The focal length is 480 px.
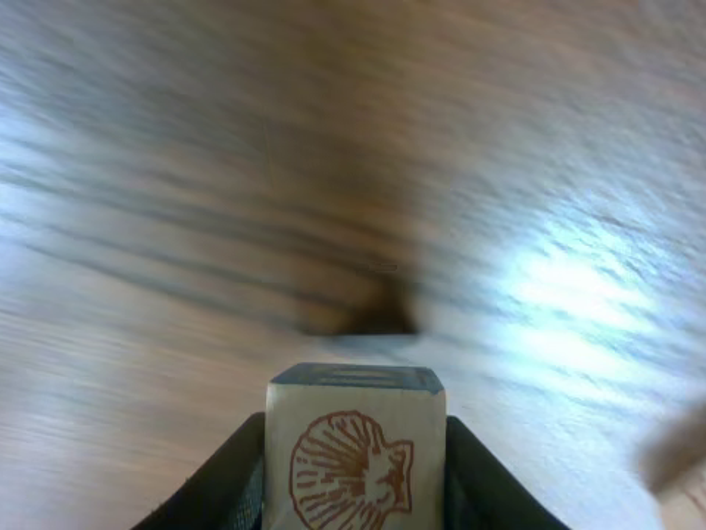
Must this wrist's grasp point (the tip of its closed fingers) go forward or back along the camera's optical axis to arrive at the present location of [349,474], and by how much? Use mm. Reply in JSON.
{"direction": "back", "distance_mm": 17}

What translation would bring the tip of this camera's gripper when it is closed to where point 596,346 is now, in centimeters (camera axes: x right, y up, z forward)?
(5.4, 1.7, 0.9)

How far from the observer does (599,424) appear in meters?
0.121

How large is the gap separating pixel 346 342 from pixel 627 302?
59 mm

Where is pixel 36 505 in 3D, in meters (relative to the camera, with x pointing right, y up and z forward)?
(-0.118, -0.090, 0.176)

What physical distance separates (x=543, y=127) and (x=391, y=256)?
35 mm

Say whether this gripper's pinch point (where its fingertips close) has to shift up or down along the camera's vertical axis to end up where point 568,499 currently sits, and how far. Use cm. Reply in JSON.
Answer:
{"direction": "down", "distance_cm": 3.8}

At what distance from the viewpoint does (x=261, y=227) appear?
0.295ft

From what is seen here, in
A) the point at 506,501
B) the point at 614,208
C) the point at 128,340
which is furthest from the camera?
the point at 128,340

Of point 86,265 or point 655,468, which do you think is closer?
point 86,265

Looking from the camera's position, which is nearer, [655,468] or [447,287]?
[447,287]

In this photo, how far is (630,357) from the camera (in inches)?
4.15

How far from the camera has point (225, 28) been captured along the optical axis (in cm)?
6.9

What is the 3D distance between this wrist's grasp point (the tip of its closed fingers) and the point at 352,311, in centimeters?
2.6

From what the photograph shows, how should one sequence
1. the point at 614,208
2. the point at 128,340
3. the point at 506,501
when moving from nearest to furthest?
the point at 506,501 → the point at 614,208 → the point at 128,340

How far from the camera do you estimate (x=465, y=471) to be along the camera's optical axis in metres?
0.071

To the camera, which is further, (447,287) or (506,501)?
(447,287)

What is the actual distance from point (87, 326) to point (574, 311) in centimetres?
10.8

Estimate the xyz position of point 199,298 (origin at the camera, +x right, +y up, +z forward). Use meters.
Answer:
(-0.033, -0.007, 0.102)

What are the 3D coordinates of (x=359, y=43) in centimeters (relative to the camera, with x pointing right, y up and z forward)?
(0.1, 3.2, 6.9)

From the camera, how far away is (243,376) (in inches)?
4.65

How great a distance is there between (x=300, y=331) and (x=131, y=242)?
0.040 m

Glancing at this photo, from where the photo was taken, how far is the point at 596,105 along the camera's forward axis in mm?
72

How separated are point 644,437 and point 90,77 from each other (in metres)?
0.147

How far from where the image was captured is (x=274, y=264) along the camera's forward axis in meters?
0.095

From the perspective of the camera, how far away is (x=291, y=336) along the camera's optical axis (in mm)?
108
